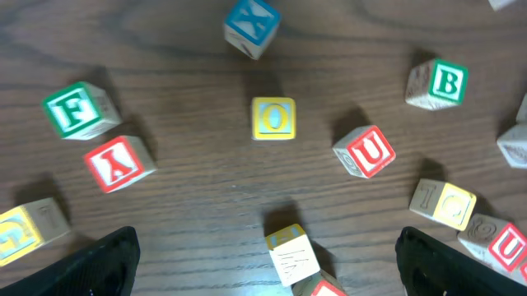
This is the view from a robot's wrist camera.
[request] If this photo were placed immediately to the left of another photo, would the red-lettered cube at (363, 149) be closer to the join than to this photo's outer edge?
[reply] yes
[request] Picture this frame reflected across its horizontal center line. On which side of the red-lettered cube at (363, 149), left or right, does the block at (119, 163) land?
[reply] left
[request] Is the gripper's right side, from the camera's view, the side facing the block at (119, 163)?
[reply] no
